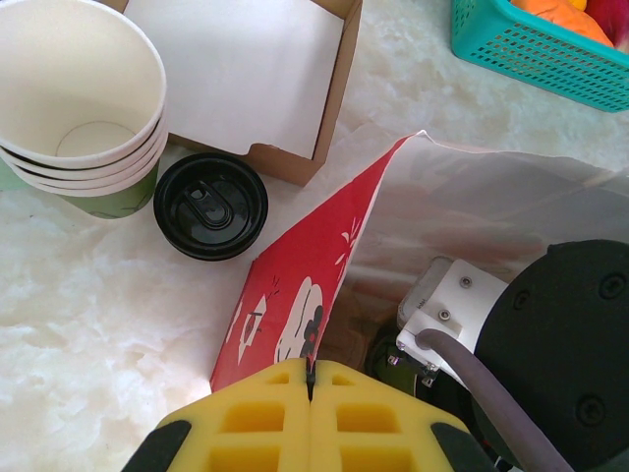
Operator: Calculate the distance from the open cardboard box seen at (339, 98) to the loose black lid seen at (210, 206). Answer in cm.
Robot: 15.2
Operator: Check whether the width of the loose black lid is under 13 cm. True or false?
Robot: True
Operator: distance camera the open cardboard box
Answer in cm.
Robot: 35.4
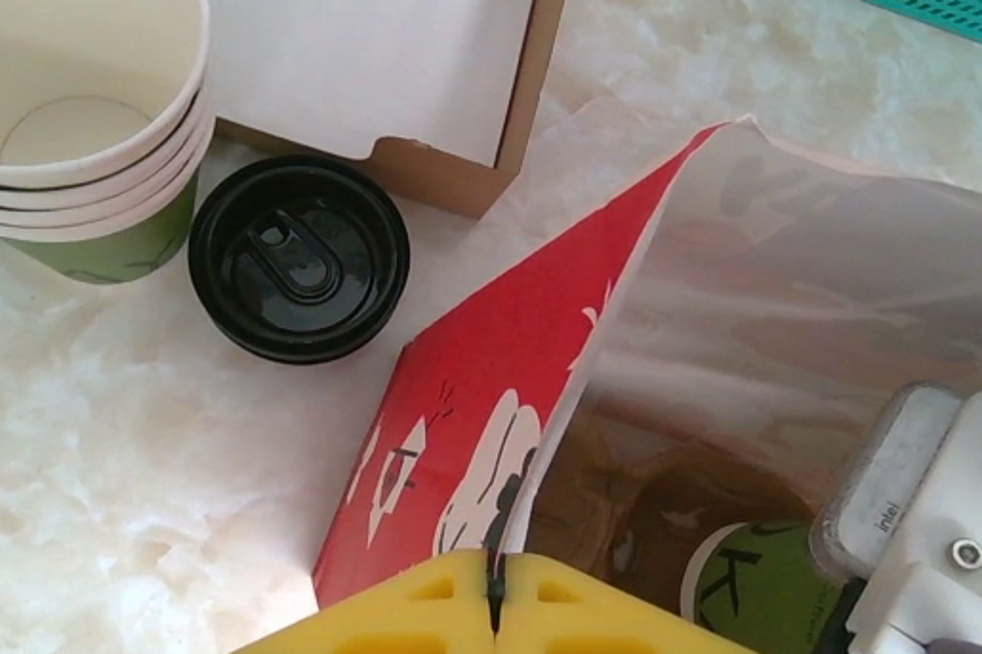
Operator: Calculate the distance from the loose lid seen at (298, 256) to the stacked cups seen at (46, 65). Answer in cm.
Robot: 11.6
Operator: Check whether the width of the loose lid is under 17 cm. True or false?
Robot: True
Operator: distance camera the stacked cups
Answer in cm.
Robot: 25.5
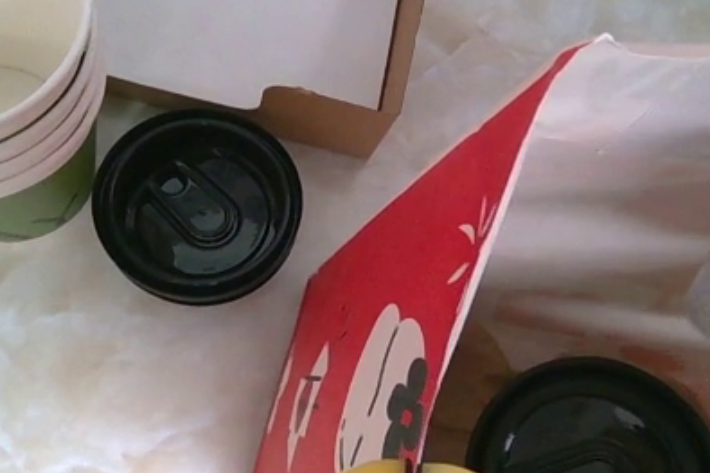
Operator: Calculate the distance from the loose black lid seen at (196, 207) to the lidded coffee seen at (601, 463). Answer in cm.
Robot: 20.6
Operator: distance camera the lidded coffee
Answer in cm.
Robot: 23.8
